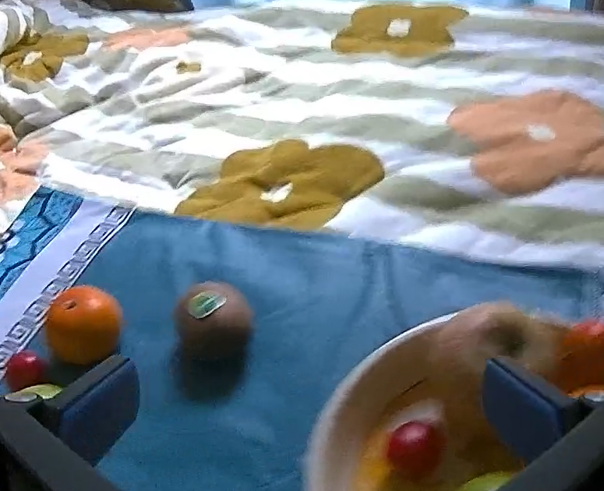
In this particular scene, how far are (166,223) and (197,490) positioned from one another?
260 mm

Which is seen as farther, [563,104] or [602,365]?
[563,104]

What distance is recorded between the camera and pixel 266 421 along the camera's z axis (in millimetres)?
346

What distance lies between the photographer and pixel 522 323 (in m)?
0.290

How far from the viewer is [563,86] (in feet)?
3.018

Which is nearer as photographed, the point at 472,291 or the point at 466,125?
the point at 472,291

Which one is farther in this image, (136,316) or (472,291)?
(136,316)

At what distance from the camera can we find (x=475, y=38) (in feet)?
3.536

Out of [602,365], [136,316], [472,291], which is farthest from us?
[136,316]

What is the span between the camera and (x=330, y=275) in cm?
43.0

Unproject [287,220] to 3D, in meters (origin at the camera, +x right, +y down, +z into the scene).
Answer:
(-0.020, -0.035, 0.794)

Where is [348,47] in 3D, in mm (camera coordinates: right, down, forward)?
(97, -411, 1163)

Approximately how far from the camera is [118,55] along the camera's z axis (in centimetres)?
123.9

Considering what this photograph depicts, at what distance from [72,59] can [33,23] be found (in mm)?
267

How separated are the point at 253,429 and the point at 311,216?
46.6 centimetres

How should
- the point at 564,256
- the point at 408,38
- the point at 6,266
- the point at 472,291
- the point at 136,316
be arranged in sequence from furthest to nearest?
1. the point at 408,38
2. the point at 564,256
3. the point at 6,266
4. the point at 136,316
5. the point at 472,291

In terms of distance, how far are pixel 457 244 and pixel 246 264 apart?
14.00 inches

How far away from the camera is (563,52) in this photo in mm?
992

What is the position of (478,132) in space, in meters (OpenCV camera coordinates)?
(0.272, -0.174, 0.858)

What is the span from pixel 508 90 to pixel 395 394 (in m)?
0.759

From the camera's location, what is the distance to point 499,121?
2.845 feet

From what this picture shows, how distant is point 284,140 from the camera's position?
928mm

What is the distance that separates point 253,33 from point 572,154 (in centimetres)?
77.9
